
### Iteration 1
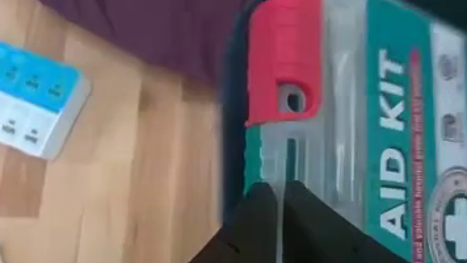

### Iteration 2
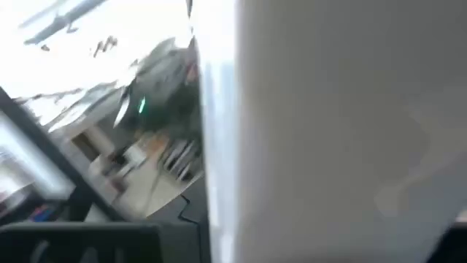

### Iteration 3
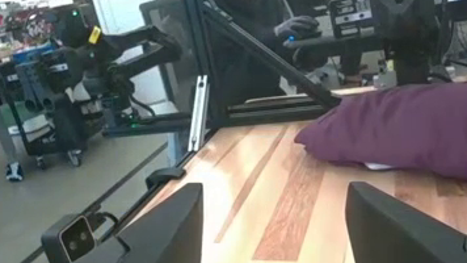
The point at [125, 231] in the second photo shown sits 35 millimeters from the camera.
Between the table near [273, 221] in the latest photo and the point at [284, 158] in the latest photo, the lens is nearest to the table near [273, 221] in the latest photo.
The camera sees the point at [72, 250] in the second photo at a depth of 36 millimeters.
